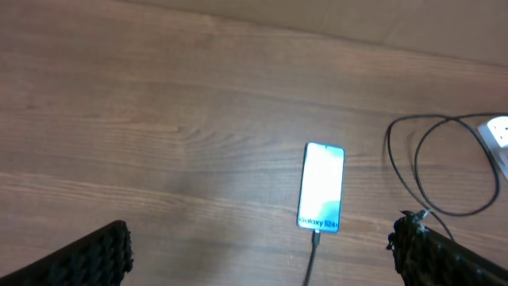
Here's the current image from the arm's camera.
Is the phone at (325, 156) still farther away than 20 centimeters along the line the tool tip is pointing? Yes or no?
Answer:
Yes.
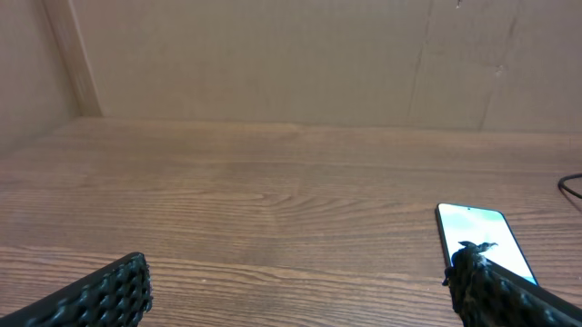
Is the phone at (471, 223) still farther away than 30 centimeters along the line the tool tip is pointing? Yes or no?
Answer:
No.
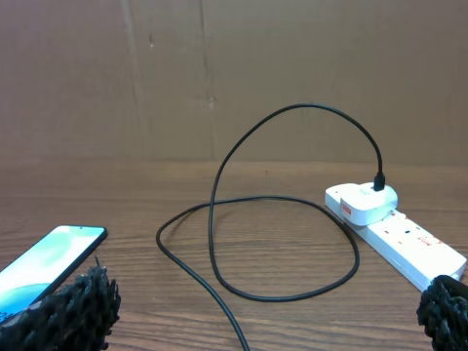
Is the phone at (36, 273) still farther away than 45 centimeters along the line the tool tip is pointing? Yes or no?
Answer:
No.
